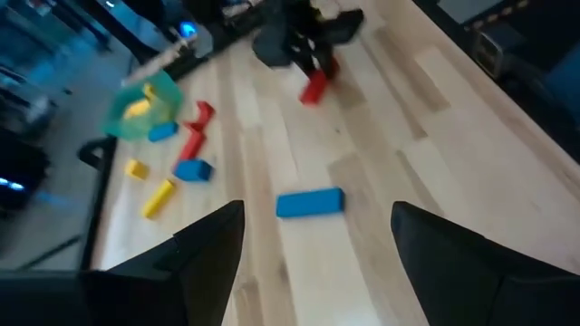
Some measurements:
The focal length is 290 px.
The camera depth at pixel [372, 148] is 0.390 m.
By my estimate, pixel [75, 80] is 3.950 m from the camera.
Seen from the camera, pixel [233, 88] lies at a depth of 0.616 m.
The depth of pixel [1, 227] exceeds that of pixel [482, 126] by 2.462 m.
Taking pixel [440, 87] as the reference, pixel [61, 48] is farther away by 3.531 m.
Pixel [233, 88] and pixel [61, 48] sit about 4.682 m from each other.
The 3D distance between pixel [1, 227] and pixel [75, 80] comes to 2.112 m.
